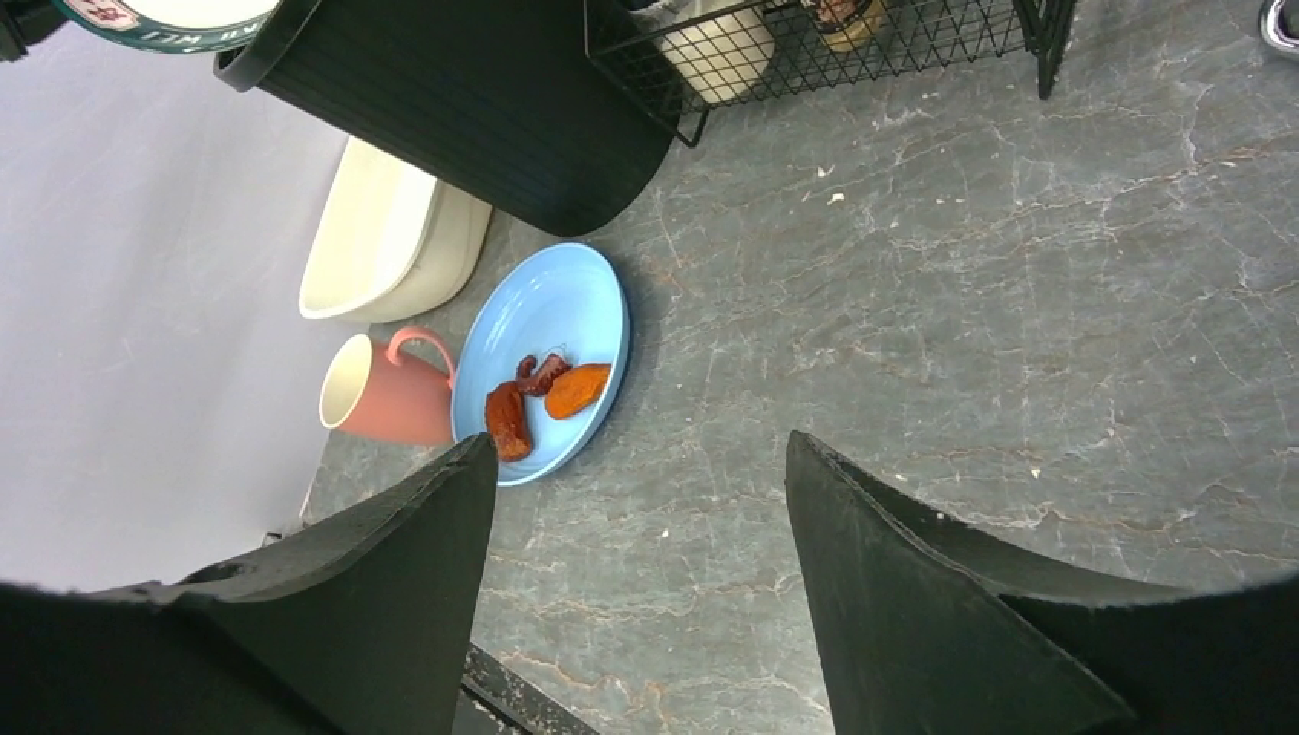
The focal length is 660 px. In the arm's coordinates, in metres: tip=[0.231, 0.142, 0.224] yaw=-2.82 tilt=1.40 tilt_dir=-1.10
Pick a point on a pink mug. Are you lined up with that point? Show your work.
Pink mug: pixel (385, 391)
Spot straight below the gripper: (954, 568)
Gap right in the picture ≈ -0.383 m
Gap up in the picture ≈ 0.169 m
Picture right, in the arm's axes = (cos(yaw), sin(yaw)) = (cos(-2.82), sin(-2.82)) = (-0.949, -0.316)
Picture up, in the arm's axes = (-sin(yaw), cos(yaw)) = (0.316, -0.949)
Move = gap right × picture right + gap up × picture up = -0.383 × (-0.949, -0.316) + 0.169 × (0.316, -0.949) = (0.417, -0.039) m
Goal = tip + move = (0.231, 0.142) + (0.417, -0.039) = (0.648, 0.103) m
Length of the move = √(0.417² + (-0.039)²) = 0.419 m
Lined up (within 0.02 m)? 0.419 ≥ 0.02, so no
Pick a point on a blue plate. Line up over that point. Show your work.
Blue plate: pixel (556, 305)
Spot straight below the gripper: (954, 568)
Gap right in the picture ≈ -0.270 m
Gap up in the picture ≈ 0.241 m
Picture right, in the arm's axes = (cos(yaw), sin(yaw)) = (cos(-2.82), sin(-2.82)) = (-0.949, -0.316)
Picture up, in the arm's axes = (-sin(yaw), cos(yaw)) = (0.316, -0.949)
Move = gap right × picture right + gap up × picture up = -0.270 × (-0.949, -0.316) + 0.241 × (0.316, -0.949) = (0.332, -0.143) m
Goal = tip + move = (0.231, 0.142) + (0.332, -0.143) = (0.563, -0.001) m
Length of the move = √(0.332² + (-0.143)²) = 0.361 m
Lined up to begin with (within 0.02 m)? 0.361 ≥ 0.02, so no
